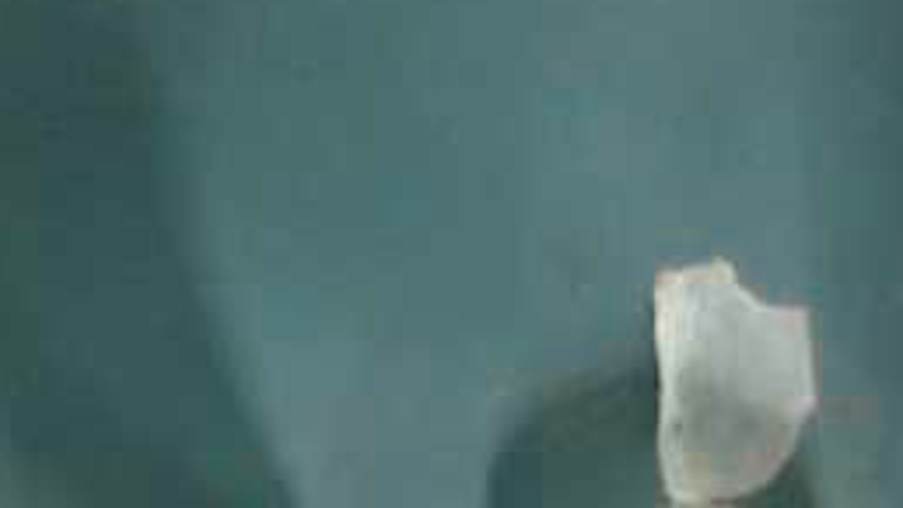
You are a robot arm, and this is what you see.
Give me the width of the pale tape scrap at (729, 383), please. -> about 1.0 cm
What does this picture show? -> It is a blurry close-up of a blue-green surface with darker shadowy areas and an irregular whitish piece towards the lower right.
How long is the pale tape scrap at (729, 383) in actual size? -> about 1.5 cm
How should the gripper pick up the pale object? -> Close on it slowly and gently by its sides, since it isn't clear how fragile it is.
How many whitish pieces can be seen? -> There is one whitish piece.
